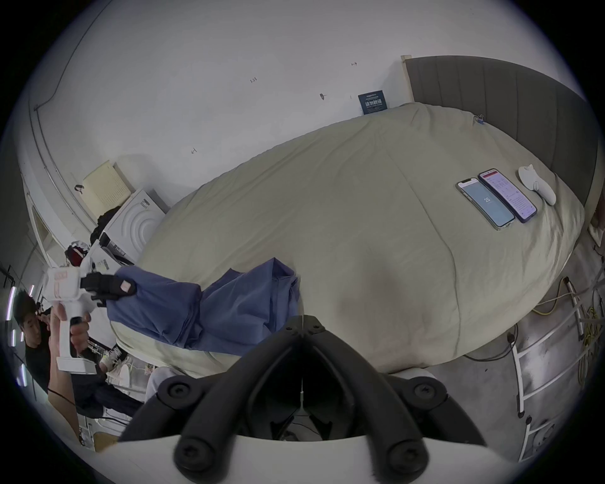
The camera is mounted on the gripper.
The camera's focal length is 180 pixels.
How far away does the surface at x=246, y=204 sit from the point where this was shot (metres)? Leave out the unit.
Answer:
0.574
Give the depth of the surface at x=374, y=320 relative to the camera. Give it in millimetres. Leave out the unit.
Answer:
214
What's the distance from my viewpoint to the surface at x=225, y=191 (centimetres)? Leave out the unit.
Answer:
77.4
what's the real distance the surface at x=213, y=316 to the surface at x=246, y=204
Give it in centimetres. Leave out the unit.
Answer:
39.2
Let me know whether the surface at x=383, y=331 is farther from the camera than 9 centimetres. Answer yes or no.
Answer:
yes
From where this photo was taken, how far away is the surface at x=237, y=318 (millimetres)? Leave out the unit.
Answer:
262
